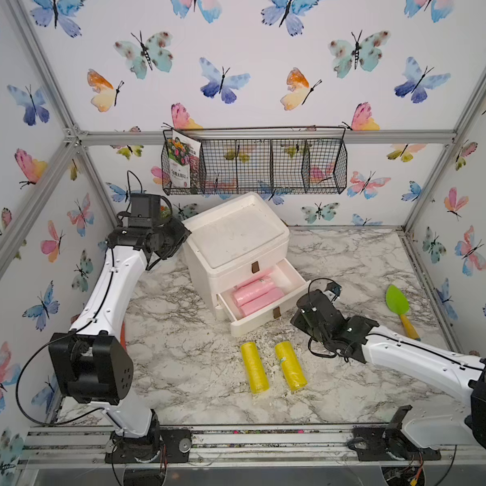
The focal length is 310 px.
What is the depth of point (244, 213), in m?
0.94
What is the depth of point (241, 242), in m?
0.86
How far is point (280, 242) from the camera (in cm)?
86.8
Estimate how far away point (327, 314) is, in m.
0.63
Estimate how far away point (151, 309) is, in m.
1.00
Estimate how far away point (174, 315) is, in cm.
98.9
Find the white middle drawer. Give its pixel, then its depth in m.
(248, 303), 0.880 m
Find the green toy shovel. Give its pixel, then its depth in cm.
(396, 300), 101.6 cm
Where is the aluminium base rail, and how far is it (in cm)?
(330, 444), 76.3 cm
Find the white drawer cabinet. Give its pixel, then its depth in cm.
(236, 250), 85.0 cm
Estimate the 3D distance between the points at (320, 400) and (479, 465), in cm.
39.1
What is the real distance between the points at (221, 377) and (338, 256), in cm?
60.7
